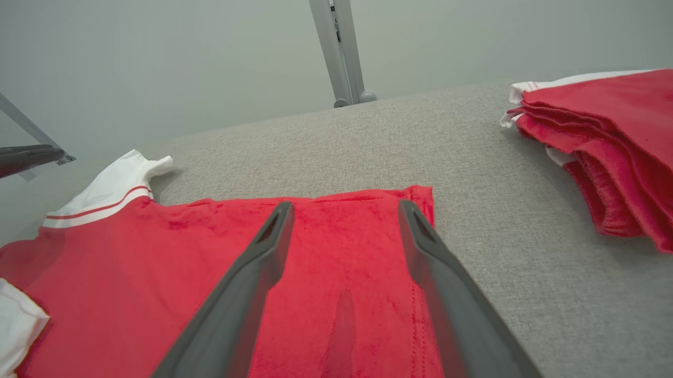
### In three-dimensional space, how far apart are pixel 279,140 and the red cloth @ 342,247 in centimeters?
18.1 centimetres

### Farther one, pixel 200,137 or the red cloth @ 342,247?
pixel 200,137

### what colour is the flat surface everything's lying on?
grey

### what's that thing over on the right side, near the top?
a folded red cloth with white trim

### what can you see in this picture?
a spread-out red cloth with white trim, a folded red and white one, a grey surface, metal posts at the back and two gripper fingers.

